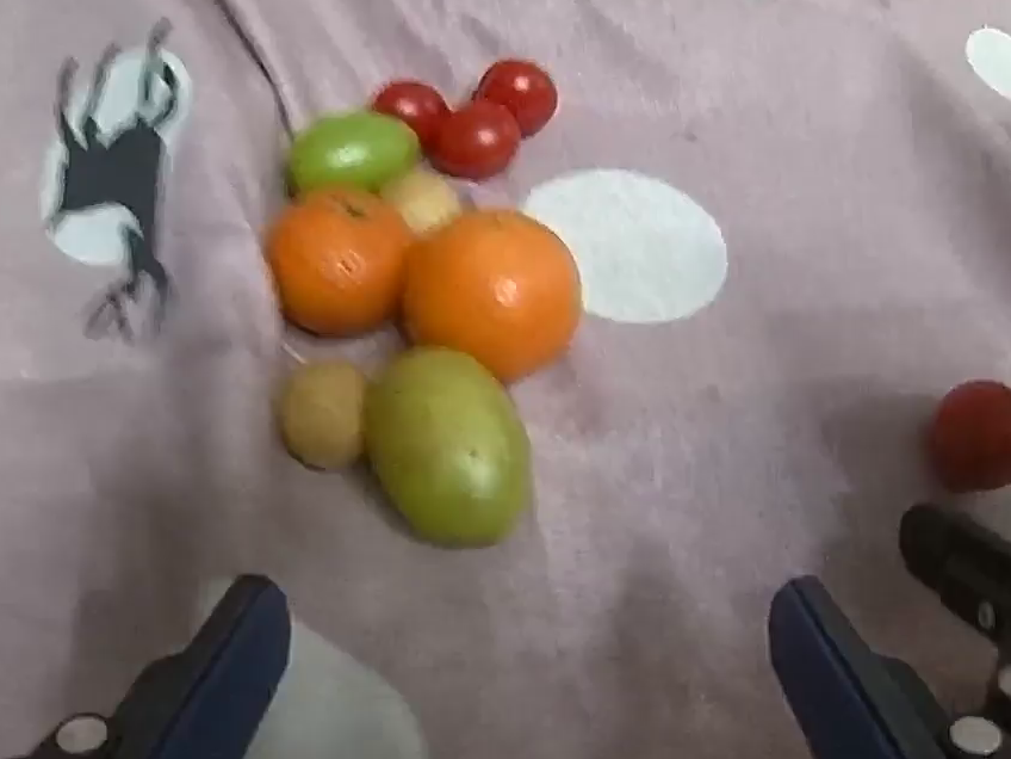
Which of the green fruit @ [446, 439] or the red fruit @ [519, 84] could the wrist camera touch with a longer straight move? The red fruit
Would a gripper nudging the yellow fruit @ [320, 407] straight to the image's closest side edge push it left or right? Left
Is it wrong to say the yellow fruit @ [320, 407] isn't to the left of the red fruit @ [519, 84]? Yes
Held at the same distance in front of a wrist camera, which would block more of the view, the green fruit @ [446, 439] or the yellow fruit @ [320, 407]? The green fruit
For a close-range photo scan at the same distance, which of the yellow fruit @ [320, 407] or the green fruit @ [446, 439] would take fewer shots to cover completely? The yellow fruit
